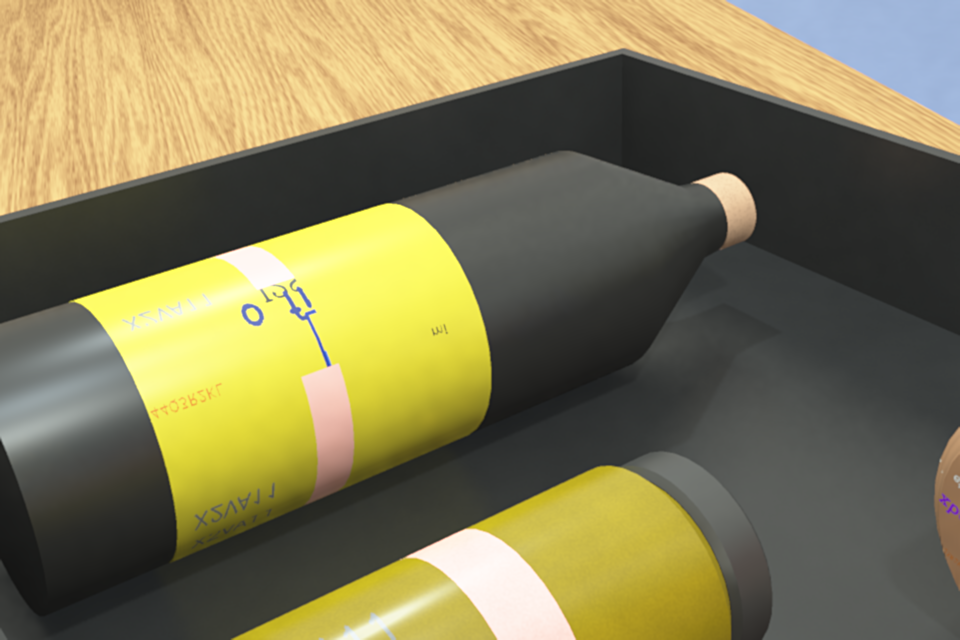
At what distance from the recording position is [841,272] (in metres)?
0.582

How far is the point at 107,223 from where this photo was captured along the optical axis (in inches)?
20.76

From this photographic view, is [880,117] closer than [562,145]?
No

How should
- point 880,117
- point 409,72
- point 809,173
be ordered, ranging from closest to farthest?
point 809,173
point 880,117
point 409,72

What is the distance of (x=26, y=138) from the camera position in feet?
2.646

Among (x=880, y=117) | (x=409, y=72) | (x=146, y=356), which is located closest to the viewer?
(x=146, y=356)

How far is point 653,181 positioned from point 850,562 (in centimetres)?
16.8

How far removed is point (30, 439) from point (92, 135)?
0.479 metres

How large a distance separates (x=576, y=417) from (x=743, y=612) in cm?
16.3

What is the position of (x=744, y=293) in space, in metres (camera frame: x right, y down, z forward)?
(0.116, -0.012, 0.580)

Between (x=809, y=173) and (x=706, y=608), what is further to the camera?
(x=809, y=173)

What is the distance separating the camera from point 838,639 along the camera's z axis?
385mm

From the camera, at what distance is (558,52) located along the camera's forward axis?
916 mm

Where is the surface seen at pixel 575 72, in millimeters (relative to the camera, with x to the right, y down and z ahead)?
(47, -121, 643)

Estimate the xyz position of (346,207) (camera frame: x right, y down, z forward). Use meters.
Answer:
(-0.060, -0.050, 0.593)

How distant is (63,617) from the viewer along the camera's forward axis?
40.9cm

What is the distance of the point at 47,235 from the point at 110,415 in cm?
16.4

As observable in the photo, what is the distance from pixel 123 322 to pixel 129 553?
6.8 cm

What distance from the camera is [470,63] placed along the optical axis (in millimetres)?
902

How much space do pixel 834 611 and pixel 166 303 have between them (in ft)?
0.728

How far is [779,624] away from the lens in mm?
392

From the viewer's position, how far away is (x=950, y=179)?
1.703 ft

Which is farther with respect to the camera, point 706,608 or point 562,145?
point 562,145
